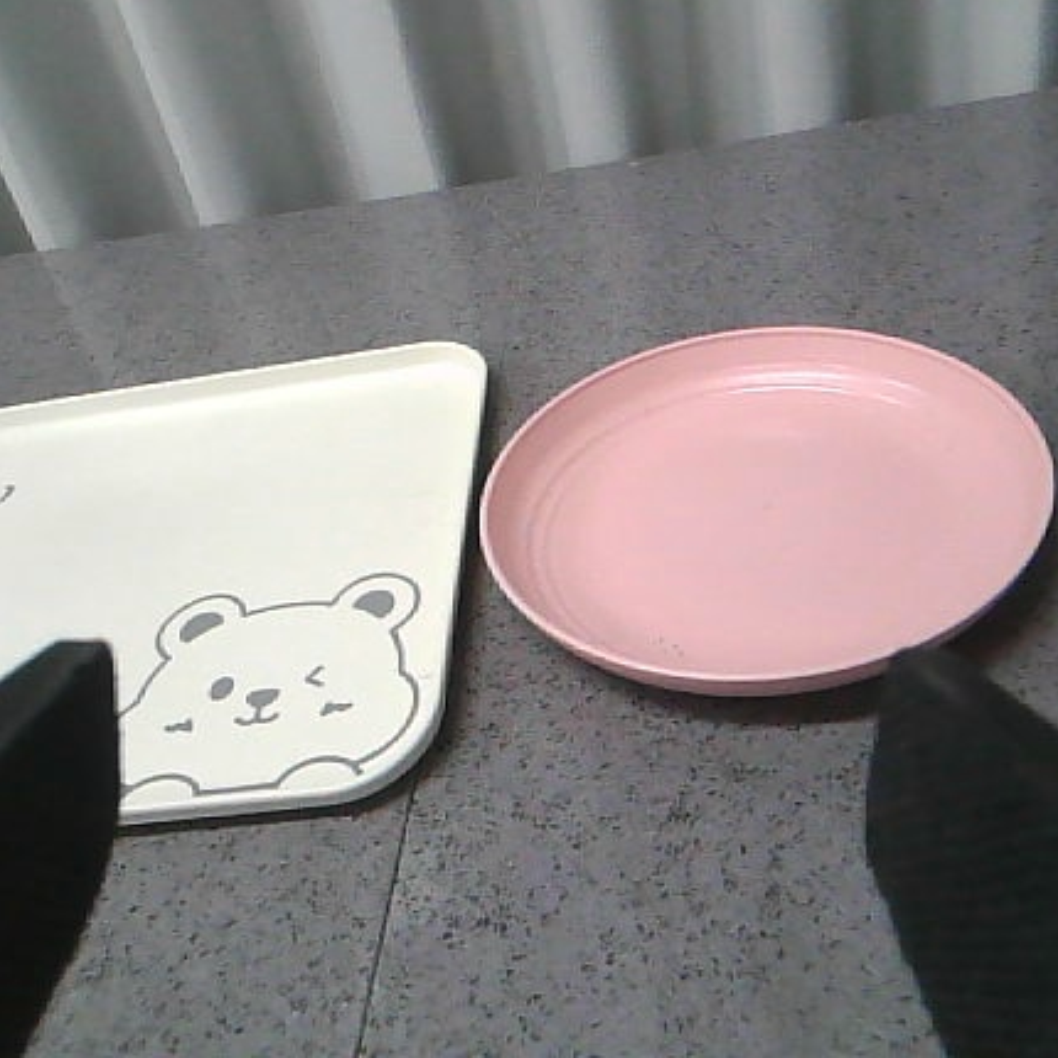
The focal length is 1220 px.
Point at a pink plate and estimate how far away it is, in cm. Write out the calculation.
Pixel: (761, 510)
Opposite edges: (483, 510), (1049, 510)
Size in the image = 1049 - 483 = 566 px
Real size ≈ 18.9 cm
Depth = focal length × real size / size in the image = 1220 × 18.9 / 566 = 40.7 cm
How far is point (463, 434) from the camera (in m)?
0.525
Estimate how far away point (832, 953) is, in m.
0.313
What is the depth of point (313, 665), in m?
0.432
